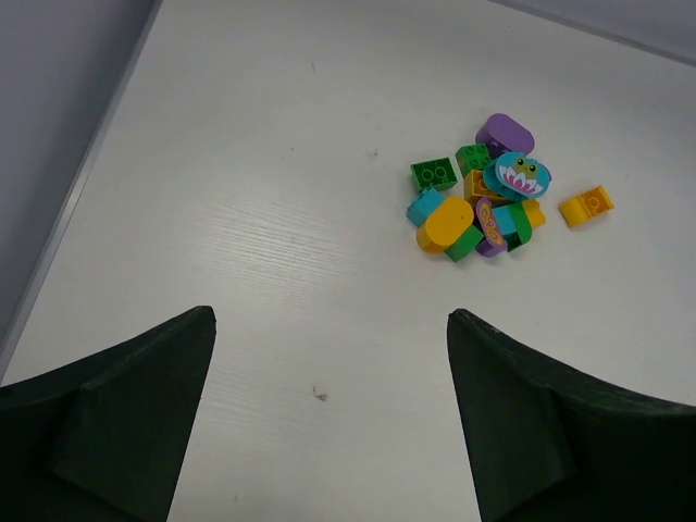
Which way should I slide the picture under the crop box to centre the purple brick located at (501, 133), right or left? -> left
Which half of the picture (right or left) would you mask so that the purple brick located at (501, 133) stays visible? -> left
